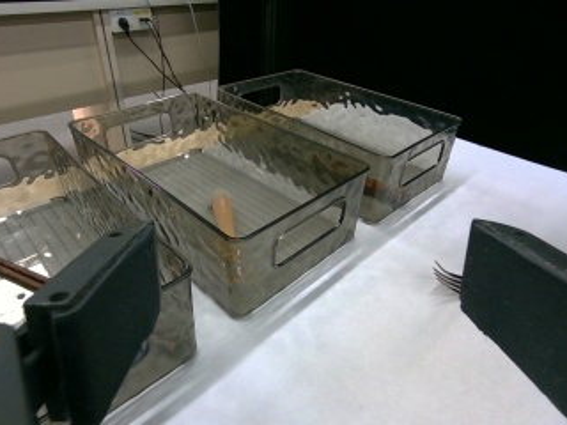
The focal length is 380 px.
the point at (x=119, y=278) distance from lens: 7.7 cm
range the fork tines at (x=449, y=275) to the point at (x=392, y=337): 9.1 cm
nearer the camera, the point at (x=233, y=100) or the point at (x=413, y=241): the point at (x=413, y=241)
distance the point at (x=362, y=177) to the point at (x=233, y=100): 22.8 cm
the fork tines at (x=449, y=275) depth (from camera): 32.8 cm
